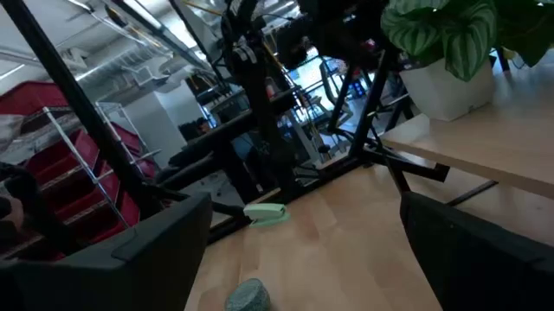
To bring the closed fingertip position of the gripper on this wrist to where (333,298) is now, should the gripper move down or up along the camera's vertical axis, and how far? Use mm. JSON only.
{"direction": "down", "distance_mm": 148}

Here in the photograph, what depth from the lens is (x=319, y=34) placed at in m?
0.357

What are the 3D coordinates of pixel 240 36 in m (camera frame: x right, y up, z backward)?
(-0.081, 0.252, -0.585)

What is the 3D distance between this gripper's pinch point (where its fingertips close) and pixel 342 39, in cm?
30.8

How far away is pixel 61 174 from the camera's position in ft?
9.127

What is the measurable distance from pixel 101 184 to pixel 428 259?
3250 millimetres

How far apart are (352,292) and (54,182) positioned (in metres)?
3.362

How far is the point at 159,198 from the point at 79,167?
261.8cm

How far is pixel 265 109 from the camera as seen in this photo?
26.58 inches

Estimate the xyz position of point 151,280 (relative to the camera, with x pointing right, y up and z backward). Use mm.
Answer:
(-31, -30, -68)

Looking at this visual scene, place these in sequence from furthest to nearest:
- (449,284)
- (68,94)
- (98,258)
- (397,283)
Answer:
(68,94), (397,283), (449,284), (98,258)

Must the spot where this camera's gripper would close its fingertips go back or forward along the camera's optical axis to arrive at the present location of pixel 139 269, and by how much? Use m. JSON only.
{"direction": "back", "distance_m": 0.046}

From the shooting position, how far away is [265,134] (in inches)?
27.52

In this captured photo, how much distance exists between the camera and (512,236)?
69 millimetres

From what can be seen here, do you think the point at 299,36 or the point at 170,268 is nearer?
the point at 170,268

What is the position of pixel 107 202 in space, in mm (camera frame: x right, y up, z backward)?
(-1701, -457, -2759)

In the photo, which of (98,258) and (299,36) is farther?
(299,36)

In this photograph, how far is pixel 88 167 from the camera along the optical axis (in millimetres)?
2775

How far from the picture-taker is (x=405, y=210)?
0.335 feet

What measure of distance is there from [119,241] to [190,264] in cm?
2.7

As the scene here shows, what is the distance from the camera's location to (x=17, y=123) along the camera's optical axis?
2812 mm

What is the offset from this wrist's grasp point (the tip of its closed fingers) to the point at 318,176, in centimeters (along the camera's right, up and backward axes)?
(10.0, -3.7, -67.1)

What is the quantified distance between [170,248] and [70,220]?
11.157ft

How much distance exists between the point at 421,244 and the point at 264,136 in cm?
62.2

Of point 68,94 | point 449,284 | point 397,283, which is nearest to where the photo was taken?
point 449,284

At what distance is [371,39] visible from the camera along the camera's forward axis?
0.382 metres

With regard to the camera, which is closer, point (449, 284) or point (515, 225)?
point (449, 284)
